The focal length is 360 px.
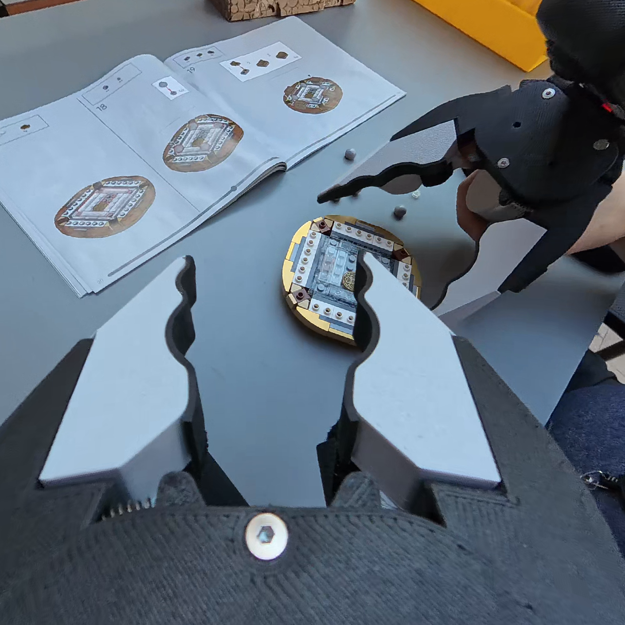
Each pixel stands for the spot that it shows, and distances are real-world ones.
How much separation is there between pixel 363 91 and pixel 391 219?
0.572ft

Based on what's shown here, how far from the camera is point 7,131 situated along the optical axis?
24.8cm

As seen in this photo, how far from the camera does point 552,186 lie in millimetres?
202

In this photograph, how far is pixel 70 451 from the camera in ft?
0.207

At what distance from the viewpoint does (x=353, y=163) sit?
1.080 ft

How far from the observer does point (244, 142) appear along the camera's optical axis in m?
0.283

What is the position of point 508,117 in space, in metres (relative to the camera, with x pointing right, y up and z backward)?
(0.112, 0.114, -0.212)

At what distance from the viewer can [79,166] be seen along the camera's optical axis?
252 millimetres

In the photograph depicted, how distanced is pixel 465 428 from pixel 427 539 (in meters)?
0.026

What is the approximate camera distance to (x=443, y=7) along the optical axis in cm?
47.8

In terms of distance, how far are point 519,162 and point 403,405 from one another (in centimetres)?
19.4

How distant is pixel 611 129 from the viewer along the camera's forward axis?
192 millimetres

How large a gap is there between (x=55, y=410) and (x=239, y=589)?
5.1cm

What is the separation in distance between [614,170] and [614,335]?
134.1 cm

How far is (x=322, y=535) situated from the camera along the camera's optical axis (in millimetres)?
53

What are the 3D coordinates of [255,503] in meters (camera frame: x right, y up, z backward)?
(-0.032, -0.101, -0.199)

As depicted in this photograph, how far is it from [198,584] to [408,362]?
0.193ft

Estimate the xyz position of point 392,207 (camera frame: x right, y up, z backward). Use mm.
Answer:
(68, 95, -316)
